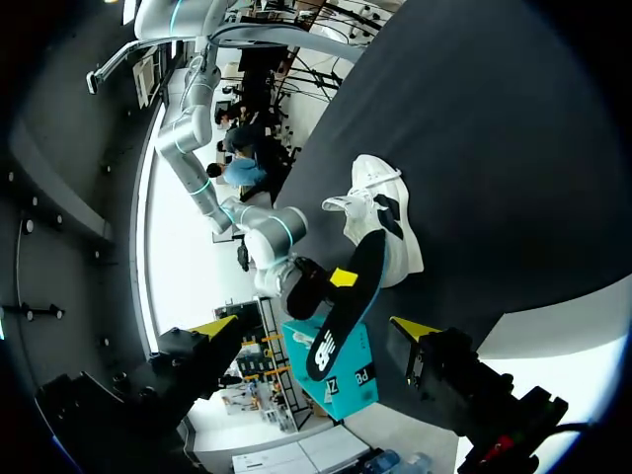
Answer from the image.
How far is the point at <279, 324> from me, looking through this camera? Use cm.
~329.6 cm.
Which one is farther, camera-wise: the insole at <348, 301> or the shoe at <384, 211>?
The shoe.
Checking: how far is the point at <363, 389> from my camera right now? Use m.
~0.497 m.
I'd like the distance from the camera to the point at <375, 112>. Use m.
~0.413 m.
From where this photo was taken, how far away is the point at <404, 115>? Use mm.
~343 mm.
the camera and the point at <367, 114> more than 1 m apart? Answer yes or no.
No.
